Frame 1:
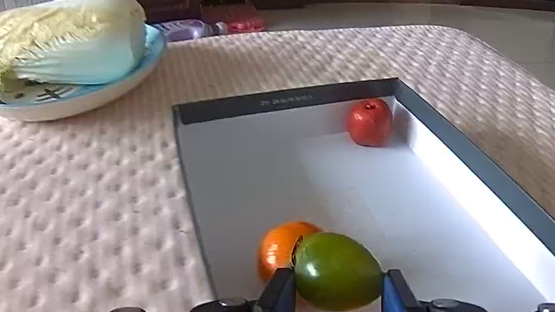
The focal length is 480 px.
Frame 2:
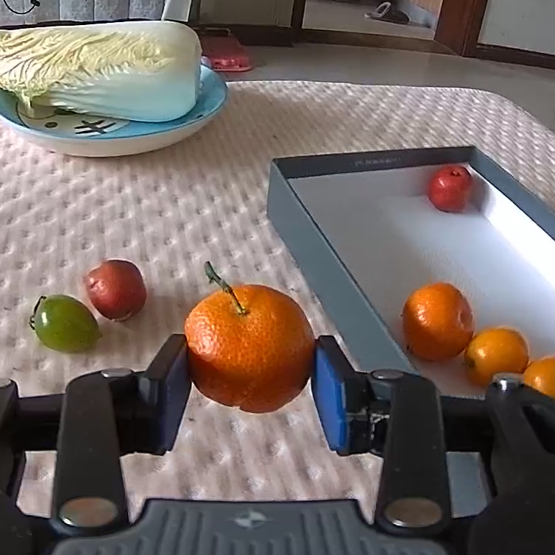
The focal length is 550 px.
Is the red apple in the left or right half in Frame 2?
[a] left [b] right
a

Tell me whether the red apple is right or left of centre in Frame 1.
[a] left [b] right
b

